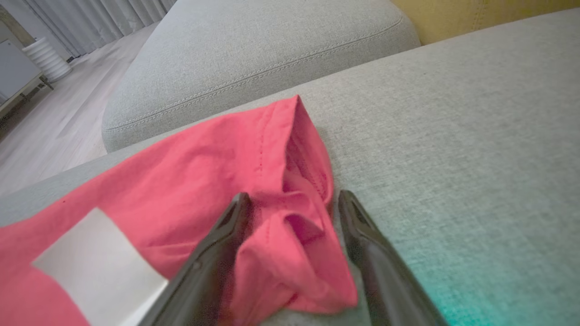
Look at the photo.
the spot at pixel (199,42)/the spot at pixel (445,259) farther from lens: spot at pixel (199,42)
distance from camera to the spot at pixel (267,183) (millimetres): 95
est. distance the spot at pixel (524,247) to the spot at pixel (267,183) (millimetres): 94
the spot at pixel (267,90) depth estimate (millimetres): 321
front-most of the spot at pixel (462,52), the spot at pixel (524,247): spot at pixel (524,247)
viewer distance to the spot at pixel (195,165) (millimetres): 113
